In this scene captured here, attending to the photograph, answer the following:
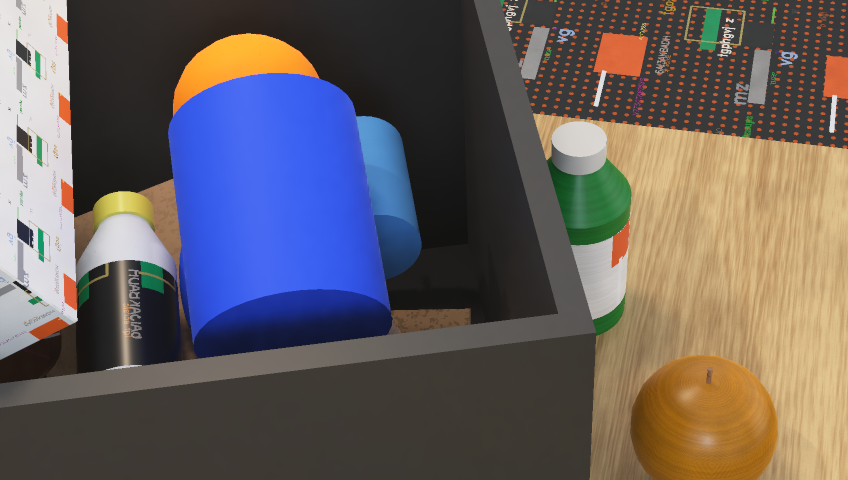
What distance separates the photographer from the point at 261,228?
2.341 feet

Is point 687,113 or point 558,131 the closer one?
point 558,131

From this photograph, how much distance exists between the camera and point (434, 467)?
723 millimetres

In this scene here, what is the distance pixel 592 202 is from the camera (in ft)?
2.999

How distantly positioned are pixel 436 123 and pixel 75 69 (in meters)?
0.206

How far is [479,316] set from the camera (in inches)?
38.93

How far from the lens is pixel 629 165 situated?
1.086 meters

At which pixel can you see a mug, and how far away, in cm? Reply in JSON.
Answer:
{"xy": [275, 217], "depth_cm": 71.5}

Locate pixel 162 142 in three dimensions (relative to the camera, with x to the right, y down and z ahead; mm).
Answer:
(-148, -55, 948)

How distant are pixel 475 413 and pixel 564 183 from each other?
0.793ft

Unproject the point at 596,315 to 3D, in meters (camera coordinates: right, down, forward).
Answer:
(0.099, 0.043, 0.966)

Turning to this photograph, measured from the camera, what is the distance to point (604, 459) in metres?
0.911

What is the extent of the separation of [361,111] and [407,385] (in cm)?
30.0

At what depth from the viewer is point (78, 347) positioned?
771 millimetres

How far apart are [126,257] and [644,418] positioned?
27.7 cm

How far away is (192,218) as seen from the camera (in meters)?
0.737

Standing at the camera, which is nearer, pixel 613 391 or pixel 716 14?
pixel 613 391

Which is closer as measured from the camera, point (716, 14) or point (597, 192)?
point (597, 192)
